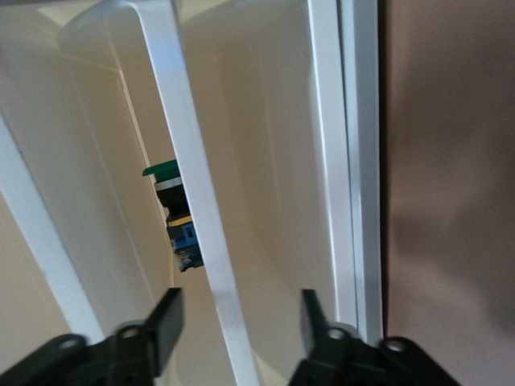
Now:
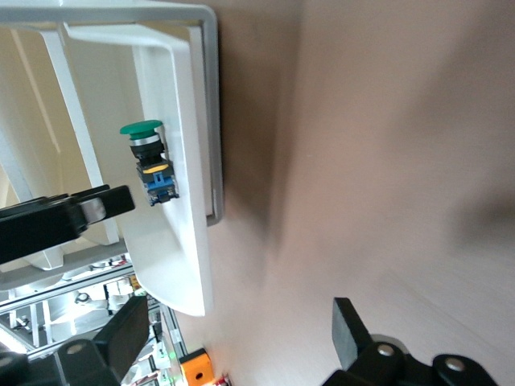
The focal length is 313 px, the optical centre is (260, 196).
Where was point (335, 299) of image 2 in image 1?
on the gripper
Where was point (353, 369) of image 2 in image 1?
on the gripper
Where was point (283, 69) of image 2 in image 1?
out of view
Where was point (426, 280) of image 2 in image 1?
out of view
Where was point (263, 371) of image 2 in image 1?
out of view
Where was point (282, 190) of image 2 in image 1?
out of view
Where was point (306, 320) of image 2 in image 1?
out of view
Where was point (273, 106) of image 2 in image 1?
out of view
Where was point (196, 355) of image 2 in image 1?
out of view
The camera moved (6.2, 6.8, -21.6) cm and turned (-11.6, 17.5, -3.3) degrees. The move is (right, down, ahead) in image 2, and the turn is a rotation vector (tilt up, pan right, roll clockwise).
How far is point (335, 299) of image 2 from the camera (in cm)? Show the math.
In image 1: it moves with the camera, so can't triangulate
Estimated depth ~ 14.5 cm
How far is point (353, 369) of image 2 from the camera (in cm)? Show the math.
In image 1: it moves with the camera, so can't triangulate
Estimated depth ~ 9.2 cm
